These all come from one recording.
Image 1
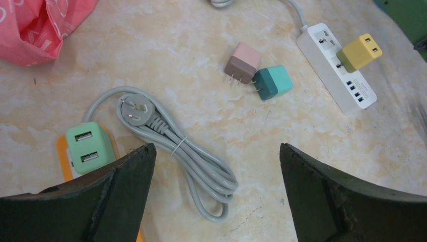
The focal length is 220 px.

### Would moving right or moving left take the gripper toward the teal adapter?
left

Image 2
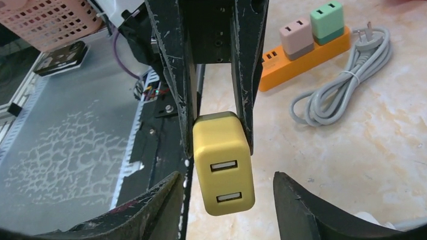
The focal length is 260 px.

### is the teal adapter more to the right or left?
right

